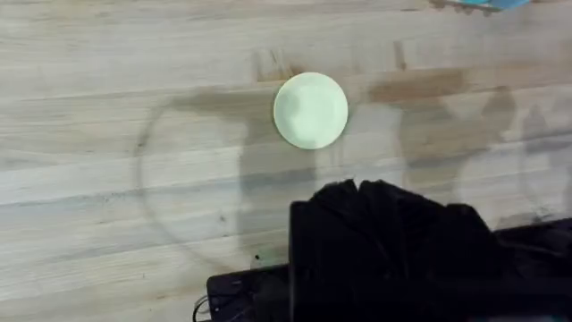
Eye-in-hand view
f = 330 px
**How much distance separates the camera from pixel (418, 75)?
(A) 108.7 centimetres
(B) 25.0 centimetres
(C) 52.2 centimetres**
(C) 52.2 centimetres

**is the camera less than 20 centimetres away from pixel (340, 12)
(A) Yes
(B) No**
(B) No

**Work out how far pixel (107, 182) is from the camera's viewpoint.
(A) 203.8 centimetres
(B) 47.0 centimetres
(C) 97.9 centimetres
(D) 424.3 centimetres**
(B) 47.0 centimetres

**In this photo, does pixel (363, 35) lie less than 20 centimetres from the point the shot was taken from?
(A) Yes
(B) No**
(B) No

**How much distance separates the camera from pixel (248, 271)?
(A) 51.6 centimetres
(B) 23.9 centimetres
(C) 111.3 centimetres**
(A) 51.6 centimetres

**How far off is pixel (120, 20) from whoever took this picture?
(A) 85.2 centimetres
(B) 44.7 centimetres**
(B) 44.7 centimetres

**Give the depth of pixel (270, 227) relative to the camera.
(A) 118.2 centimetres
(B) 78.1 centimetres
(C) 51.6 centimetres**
(C) 51.6 centimetres

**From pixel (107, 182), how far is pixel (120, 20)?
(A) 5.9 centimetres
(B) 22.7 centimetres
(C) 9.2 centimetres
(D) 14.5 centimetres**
(B) 22.7 centimetres

